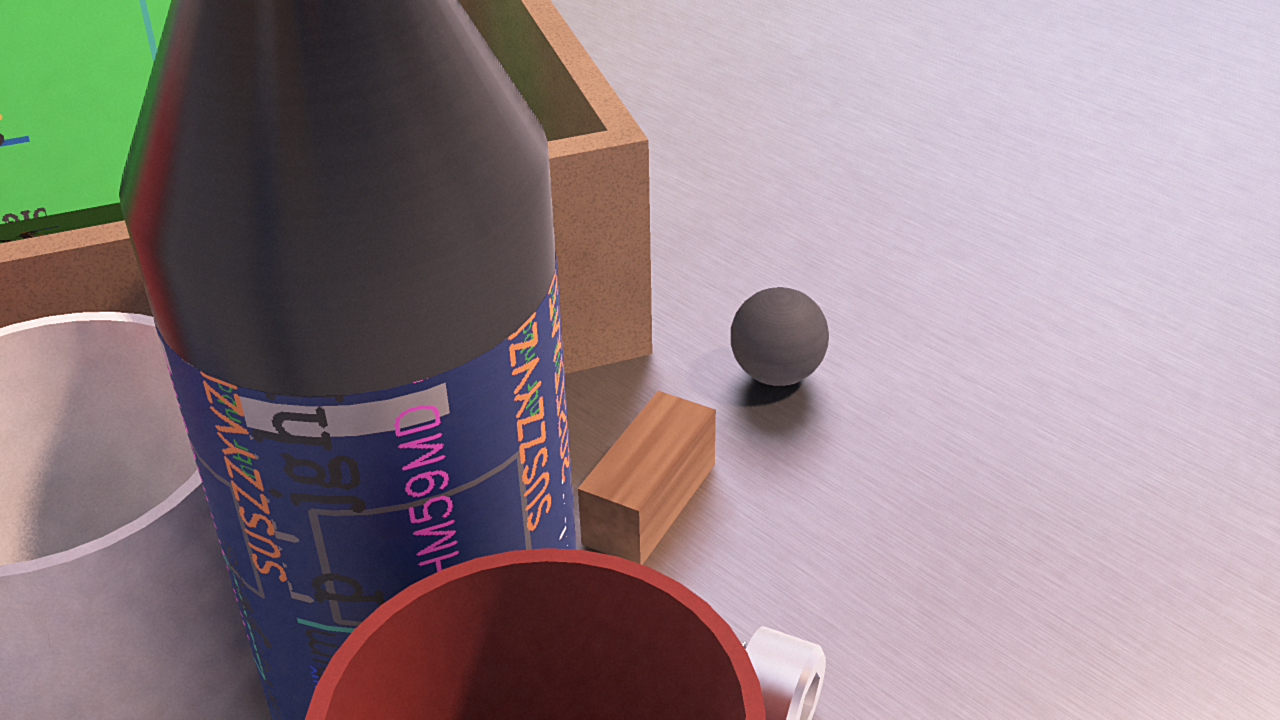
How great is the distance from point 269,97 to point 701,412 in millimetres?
200

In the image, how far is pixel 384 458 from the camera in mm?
223

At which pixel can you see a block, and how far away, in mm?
[647, 477], 357 mm

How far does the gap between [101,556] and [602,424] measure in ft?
0.555

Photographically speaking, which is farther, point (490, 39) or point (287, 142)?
point (490, 39)

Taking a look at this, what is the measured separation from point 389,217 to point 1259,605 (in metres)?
0.253

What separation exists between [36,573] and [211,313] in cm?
8.3

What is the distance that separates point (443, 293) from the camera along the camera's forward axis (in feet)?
0.687

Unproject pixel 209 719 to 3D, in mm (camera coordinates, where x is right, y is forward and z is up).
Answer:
(-93, 302, -78)

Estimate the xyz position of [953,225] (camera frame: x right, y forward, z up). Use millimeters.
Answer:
(108, 482, 47)

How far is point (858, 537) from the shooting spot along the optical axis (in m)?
0.367

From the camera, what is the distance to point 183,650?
0.287m

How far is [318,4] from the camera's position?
0.632ft

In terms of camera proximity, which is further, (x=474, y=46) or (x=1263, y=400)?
(x=1263, y=400)

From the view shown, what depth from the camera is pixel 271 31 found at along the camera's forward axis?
193mm

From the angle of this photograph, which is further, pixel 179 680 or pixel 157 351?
pixel 157 351

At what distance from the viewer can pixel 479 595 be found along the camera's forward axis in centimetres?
23.8

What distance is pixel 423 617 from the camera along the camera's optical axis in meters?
0.234
